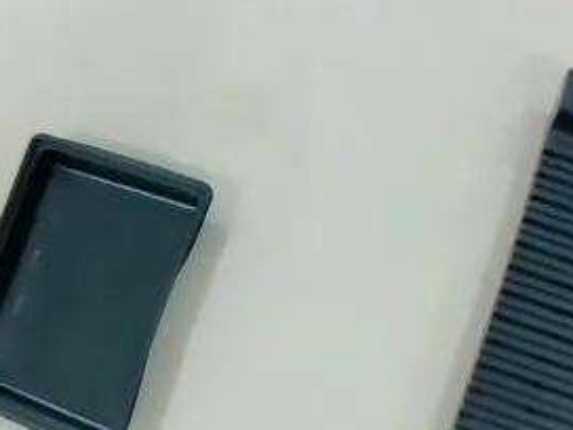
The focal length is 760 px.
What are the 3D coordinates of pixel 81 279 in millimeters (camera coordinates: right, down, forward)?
(-142, 43, 506)

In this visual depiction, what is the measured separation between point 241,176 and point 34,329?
7.05 inches

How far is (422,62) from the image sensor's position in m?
0.51

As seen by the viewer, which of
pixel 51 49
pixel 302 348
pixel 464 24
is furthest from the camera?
pixel 51 49

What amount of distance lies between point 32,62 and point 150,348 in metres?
0.24

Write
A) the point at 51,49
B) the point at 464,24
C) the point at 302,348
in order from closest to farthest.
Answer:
the point at 302,348
the point at 464,24
the point at 51,49

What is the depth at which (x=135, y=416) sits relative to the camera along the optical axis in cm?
48.0

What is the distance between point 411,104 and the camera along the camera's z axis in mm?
505

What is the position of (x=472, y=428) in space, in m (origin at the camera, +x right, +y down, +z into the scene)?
(0.113, 0.126, 0.430)

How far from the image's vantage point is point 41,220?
1.702 ft

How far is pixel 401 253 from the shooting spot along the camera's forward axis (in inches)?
18.99

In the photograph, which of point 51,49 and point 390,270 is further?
point 51,49

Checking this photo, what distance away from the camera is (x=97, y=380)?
1.602 ft

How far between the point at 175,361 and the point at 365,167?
0.18 meters

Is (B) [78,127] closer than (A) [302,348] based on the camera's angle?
No

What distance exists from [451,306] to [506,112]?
0.451 ft

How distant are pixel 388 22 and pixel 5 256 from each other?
0.31m

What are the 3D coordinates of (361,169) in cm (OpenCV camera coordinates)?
(5.0, -3.0, 49.9)

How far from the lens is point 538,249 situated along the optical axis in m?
0.45

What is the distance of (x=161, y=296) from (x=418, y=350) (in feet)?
0.54

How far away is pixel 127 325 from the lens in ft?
1.62

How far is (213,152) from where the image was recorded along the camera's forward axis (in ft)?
1.69

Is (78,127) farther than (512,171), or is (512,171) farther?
(78,127)
